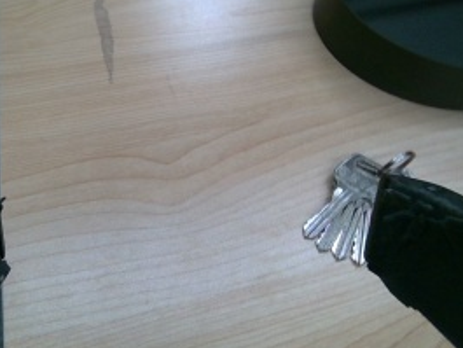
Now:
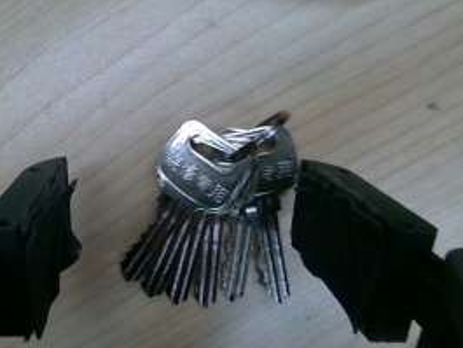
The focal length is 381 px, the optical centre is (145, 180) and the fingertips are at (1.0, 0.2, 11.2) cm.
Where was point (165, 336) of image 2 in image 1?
[330, 281]
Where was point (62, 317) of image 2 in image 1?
[255, 253]
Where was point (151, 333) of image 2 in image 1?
[318, 277]
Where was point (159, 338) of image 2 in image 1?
[326, 281]
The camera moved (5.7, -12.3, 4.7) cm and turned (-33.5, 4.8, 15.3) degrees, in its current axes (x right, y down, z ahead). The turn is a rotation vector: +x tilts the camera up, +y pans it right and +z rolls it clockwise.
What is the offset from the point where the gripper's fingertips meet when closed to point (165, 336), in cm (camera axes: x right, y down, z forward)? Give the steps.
Same point in image 1: (330, 281)
Lens distortion: small
With the camera's turn undone = (330, 281) rotated by (33.5, -4.8, -15.3) degrees = (290, 4)
Shift in y = 4 − 336 = -332 px
Pixels from centre = 4 − 180 = -176 px
Depth = (focal length × move down − pixels from centre × move ahead) ÷ shift = (381 × (-12.3) − (-176) × 4.7) ÷ (-332) = (-4686.3 − (-827.2)) ÷ (-332) = -3859.1 ÷ (-332) = 11.6 cm
Right of the camera = (x − centre x) × depth ÷ focal length = (165 − 145) × 11.6 ÷ 381 = 0.6 cm
Down from the camera = (y − centre y) × depth ÷ focal length = (336 − 180) × 11.6 ÷ 381 = 4.7 cm
From the fingertips = (right, down, depth) − fingertips = (0.6, 4.7, 11.6) − (1.0, 0.2, 11.2) = (-0.4, 4.5, 0.4) cm
Would the fingertips close on that exact spot? no
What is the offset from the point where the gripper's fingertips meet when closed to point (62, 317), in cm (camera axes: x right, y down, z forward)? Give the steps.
Same point in image 1: (255, 253)
Lens distortion: small
With the camera's turn undone = (255, 253) rotated by (33.5, -4.8, -15.3) degrees = (213, -6)
Shift in y = -6 − 317 = -323 px
Pixels from centre = -6 − 180 = -186 px
Depth = (focal length × move down − pixels from centre × move ahead) ÷ shift = (381 × (-12.3) − (-186) × 4.7) ÷ (-323) = (-4686.3 − (-874.2)) ÷ (-323) = -3812.1 ÷ (-323) = 11.8 cm
Right of the camera = (x − centre x) × depth ÷ focal length = (62 − 145) × 11.8 ÷ 381 = -2.6 cm
Down from the camera = (y − centre y) × depth ÷ focal length = (317 − 180) × 11.8 ÷ 381 = 4.2 cm
From the fingertips = (right, down, depth) − fingertips = (-2.6, 4.2, 11.8) − (1.0, 0.2, 11.2) = (-3.6, 4.0, 0.6) cm
Would the fingertips close on that exact spot? no
